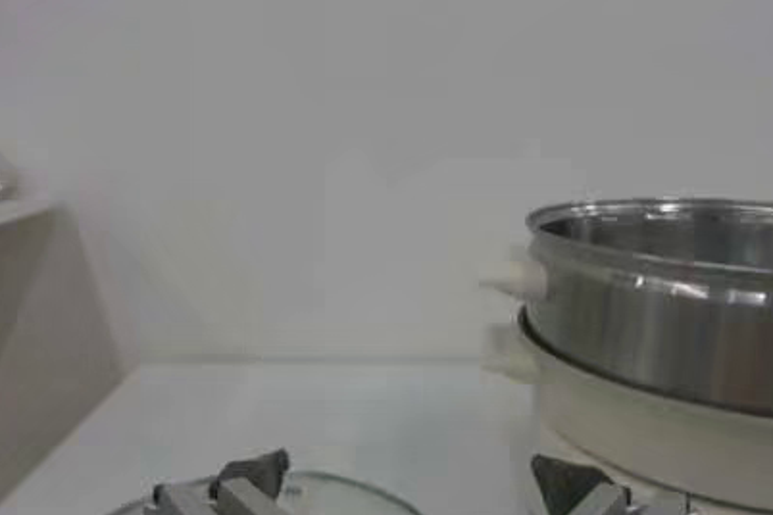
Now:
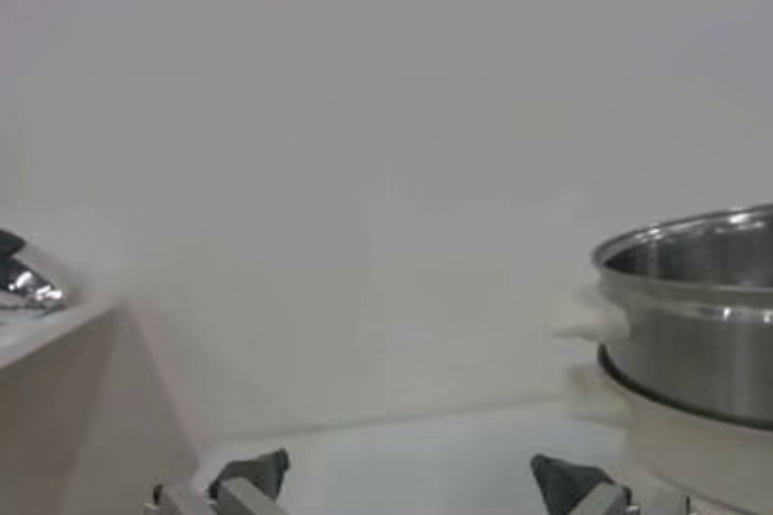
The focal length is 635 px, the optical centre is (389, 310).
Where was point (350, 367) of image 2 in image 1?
[288, 303]
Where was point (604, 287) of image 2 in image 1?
[533, 248]
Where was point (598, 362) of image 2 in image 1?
[518, 322]
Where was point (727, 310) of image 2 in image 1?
[640, 279]
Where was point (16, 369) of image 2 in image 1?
out of view
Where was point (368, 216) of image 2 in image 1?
[326, 153]
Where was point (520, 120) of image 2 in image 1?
[489, 80]
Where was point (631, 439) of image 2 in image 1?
[537, 395]
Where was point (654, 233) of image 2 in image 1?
[590, 209]
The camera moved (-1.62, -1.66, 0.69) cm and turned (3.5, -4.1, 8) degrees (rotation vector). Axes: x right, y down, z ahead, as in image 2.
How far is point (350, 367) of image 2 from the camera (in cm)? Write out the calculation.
Same point in image 1: (288, 303)
Lens distortion: small
With the camera's turn undone = (288, 303) rotated by (-3.5, 4.1, -8) degrees = (337, 352)
Shift in y = 352 - 367 = -15 px
Pixels from centre = 352 - 310 = 42 px
Depth = (focal length * move down - pixels from centre * move ahead) / shift = (635 * (-1.66) - 42 * 0.69) / (-15) = (-1054.1 - 28.98) / (-15) = -1083.08 / (-15) = 72.2 cm
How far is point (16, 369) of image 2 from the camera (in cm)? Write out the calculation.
Same point in image 1: out of view, so can't triangulate
Estimated depth ~ 74.7 cm
